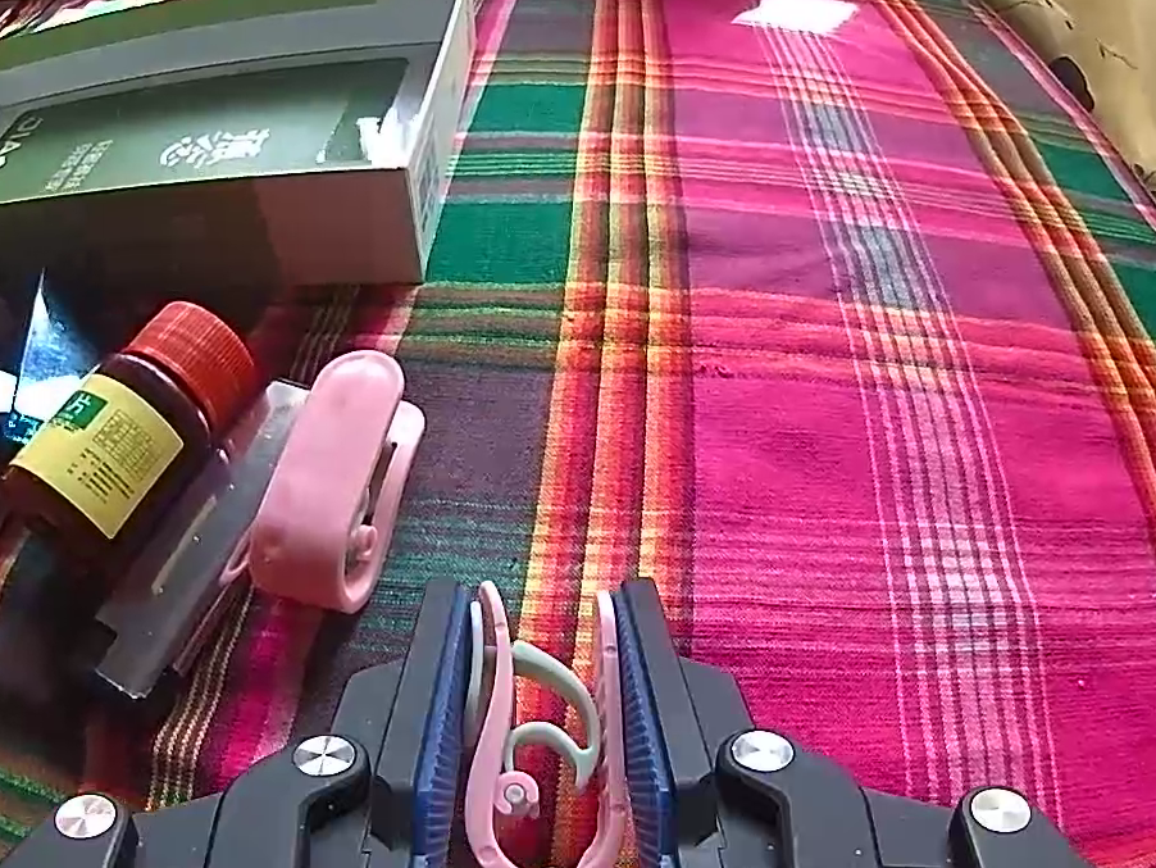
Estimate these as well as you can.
**Question:** Splitting the picture with one vertical line so the pink clip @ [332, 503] and the pill bottle @ [98, 473] land on different sides, which side gets the pink clip: right or left?
**Answer:** right

**Question:** If the robot clears objects from right to left in the image, which does it pick first, the pill bottle @ [98, 473] or the pink clip?
**Answer:** the pink clip

